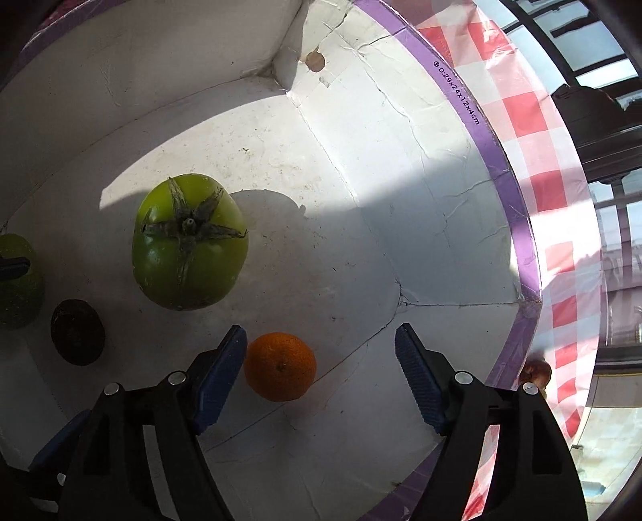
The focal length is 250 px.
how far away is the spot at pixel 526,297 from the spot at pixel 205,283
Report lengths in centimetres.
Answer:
My estimate is 16.4 centimetres.
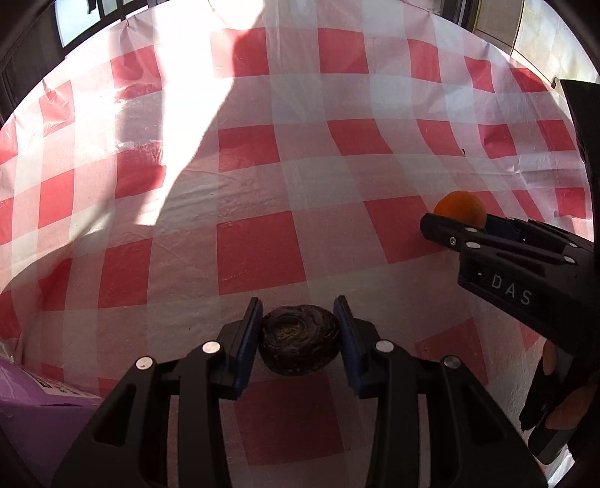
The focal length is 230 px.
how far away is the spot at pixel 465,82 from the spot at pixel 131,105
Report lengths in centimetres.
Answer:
My estimate is 39.3 centimetres.
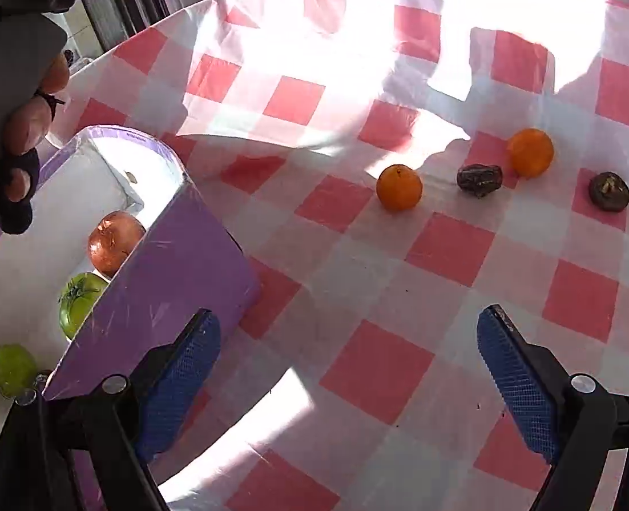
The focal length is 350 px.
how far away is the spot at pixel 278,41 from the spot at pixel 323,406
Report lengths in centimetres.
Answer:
My estimate is 38.7 centimetres.
